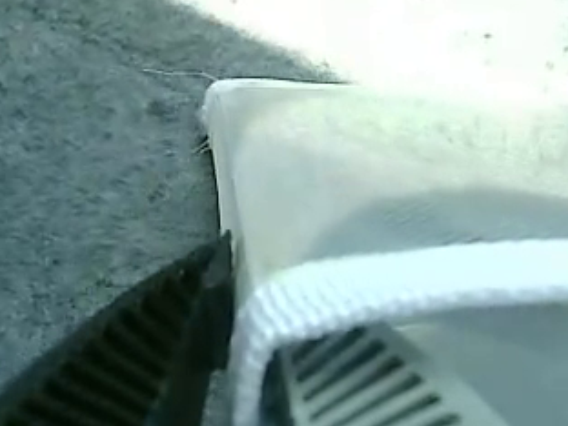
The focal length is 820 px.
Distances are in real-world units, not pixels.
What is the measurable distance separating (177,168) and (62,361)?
0.608ft

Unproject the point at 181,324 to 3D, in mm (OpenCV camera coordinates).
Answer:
(-15, 16, 118)

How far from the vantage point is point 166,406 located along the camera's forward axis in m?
0.102

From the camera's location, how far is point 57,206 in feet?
0.920

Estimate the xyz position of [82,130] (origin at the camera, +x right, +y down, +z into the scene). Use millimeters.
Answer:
(-71, -29, 285)

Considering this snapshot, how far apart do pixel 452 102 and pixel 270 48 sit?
6.8cm

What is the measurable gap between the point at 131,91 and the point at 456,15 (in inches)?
4.79

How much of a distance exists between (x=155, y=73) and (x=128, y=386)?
0.203m

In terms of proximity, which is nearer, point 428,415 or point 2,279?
point 428,415

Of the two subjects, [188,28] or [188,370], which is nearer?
[188,370]

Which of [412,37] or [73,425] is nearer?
[73,425]

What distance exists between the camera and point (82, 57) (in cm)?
29.0

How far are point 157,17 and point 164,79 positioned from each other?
0.079 feet

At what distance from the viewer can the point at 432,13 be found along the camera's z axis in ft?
0.983

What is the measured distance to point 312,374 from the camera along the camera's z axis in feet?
0.334

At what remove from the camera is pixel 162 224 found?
282 mm

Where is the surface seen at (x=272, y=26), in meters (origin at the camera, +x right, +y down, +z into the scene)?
(-0.004, -0.068, 0.296)

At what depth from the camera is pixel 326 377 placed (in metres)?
0.101

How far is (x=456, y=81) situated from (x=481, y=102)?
1.2 cm

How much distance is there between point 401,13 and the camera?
299mm

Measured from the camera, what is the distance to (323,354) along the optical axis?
0.345ft
